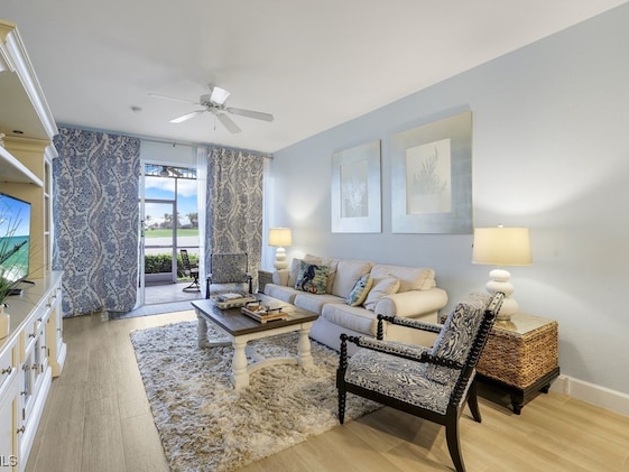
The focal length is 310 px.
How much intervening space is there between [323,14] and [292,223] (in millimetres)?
3813

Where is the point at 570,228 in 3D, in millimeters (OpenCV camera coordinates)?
(1987, -62, 2545)

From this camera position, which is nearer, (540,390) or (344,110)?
(540,390)

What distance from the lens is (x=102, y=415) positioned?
6.86 feet

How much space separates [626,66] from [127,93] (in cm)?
441

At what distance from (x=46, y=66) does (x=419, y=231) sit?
4023 mm

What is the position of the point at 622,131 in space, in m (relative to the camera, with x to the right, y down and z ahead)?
(2.16, -0.73, 2.31)

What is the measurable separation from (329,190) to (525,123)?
2.64 m

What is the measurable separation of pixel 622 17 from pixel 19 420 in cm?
447

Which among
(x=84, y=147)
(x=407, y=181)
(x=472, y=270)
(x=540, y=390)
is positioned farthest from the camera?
(x=84, y=147)

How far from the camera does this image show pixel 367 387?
1.99 m

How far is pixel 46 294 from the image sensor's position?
210 cm

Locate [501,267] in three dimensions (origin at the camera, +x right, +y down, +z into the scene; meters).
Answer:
(1.70, 0.29, 2.95)

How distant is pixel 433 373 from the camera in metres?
1.81

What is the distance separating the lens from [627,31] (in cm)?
228

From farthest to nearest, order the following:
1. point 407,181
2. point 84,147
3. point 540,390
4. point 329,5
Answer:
point 84,147, point 407,181, point 540,390, point 329,5

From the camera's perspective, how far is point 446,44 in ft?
8.67

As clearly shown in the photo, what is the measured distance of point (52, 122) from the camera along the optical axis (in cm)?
258

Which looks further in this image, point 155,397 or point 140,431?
point 155,397

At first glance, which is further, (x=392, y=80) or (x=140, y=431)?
(x=392, y=80)

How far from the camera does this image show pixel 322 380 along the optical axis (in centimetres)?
262

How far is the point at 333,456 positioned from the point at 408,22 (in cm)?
295

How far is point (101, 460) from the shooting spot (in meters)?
1.69
